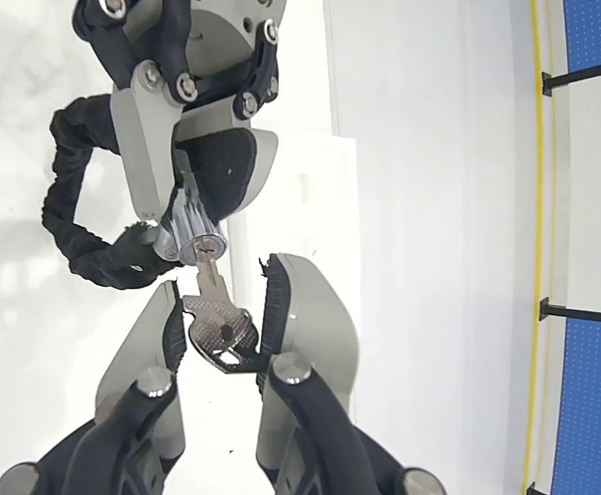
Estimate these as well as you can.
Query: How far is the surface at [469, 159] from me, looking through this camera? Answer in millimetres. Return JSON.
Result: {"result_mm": 2124}
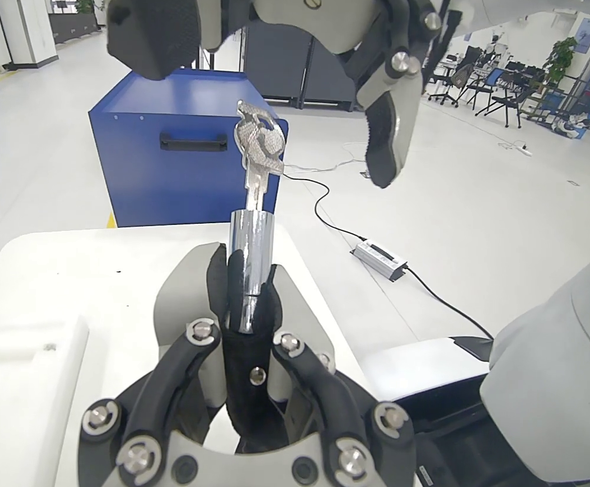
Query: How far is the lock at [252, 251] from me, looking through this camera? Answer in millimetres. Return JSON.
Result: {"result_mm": 113}
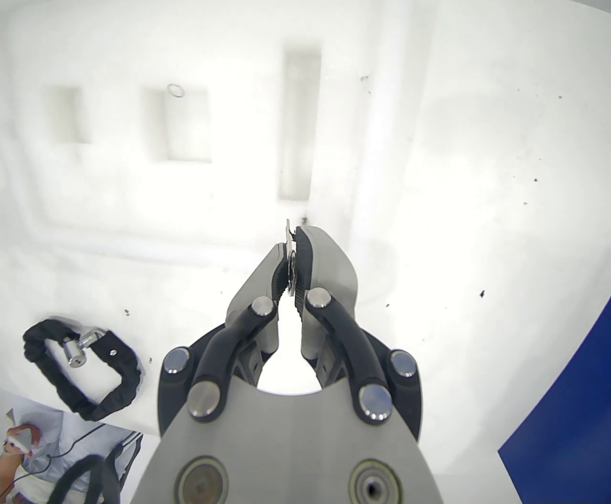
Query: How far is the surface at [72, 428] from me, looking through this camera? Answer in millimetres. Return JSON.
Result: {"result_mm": 543}
